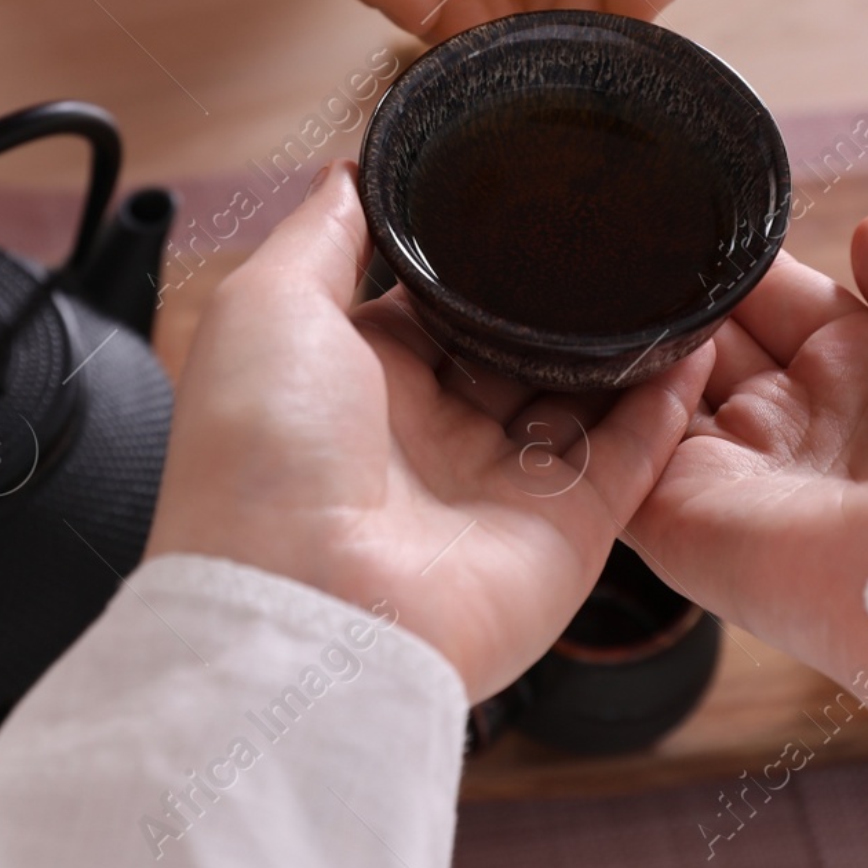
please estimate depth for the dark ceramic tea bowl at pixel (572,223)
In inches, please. 20.2
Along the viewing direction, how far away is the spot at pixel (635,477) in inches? 21.2
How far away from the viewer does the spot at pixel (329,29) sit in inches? 29.8
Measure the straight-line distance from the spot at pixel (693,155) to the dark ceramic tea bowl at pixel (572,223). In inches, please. 1.3
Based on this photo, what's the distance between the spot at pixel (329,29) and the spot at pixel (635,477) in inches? 10.2
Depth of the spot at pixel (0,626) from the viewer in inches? 22.0
